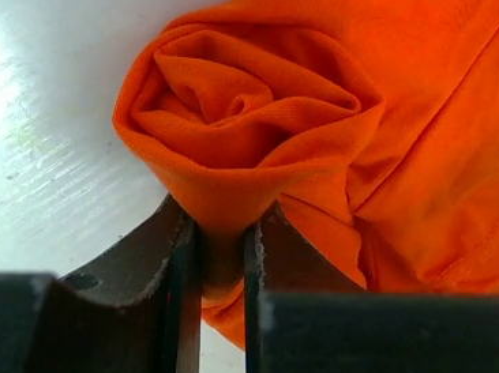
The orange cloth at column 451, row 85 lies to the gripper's right.
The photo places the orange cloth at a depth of 15.7 cm.
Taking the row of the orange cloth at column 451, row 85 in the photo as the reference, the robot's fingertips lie below it.
